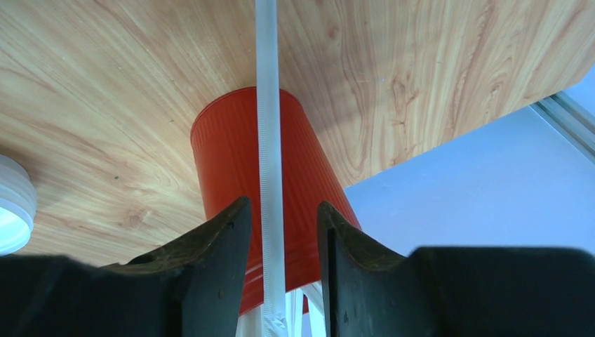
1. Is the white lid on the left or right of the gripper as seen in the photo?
Left
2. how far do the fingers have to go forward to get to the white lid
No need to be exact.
Around 3 cm
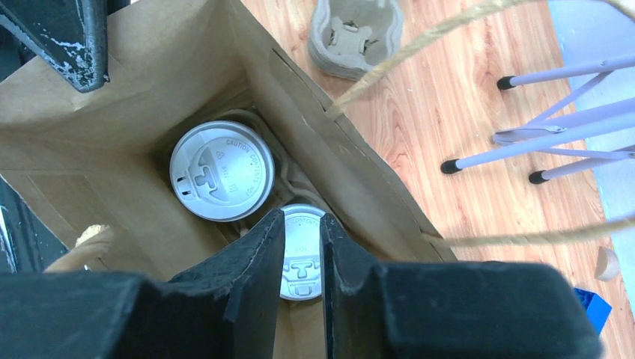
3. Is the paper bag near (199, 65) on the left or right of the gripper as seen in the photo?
Left
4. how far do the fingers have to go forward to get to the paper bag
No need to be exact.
Around 9 cm
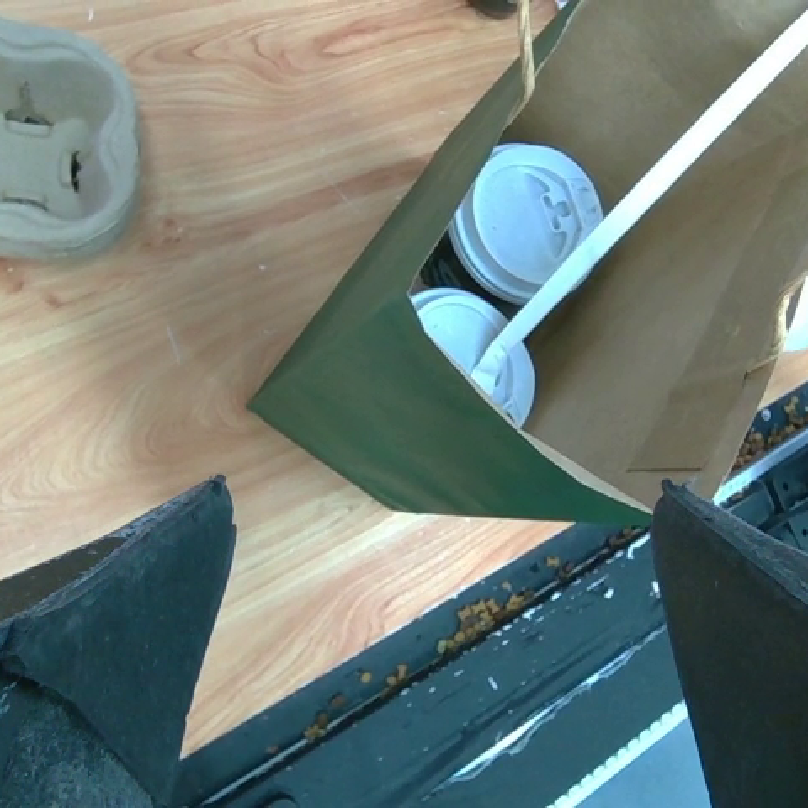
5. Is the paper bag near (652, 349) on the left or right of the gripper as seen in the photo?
Right
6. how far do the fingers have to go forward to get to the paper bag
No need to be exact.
Around 13 cm
